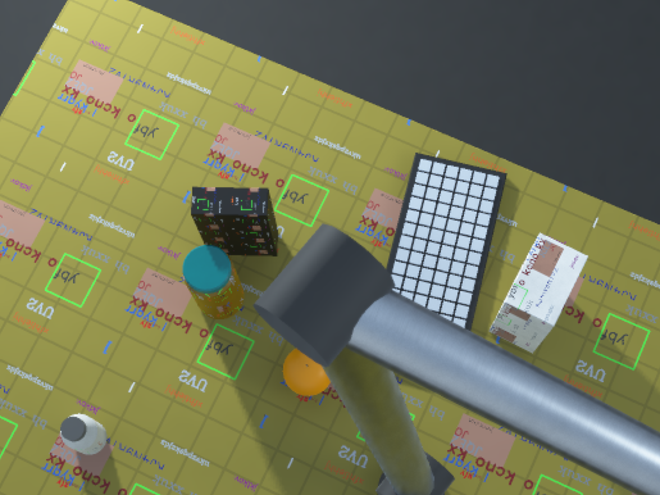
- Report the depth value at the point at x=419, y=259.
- around 4.9 feet
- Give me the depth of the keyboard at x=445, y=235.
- around 5.0 feet
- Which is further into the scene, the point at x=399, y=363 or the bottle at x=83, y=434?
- the bottle at x=83, y=434
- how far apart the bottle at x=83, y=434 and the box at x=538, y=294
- around 1.9 feet
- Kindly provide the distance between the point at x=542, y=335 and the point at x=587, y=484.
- around 0.7 feet
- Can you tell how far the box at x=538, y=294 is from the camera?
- around 4.4 feet
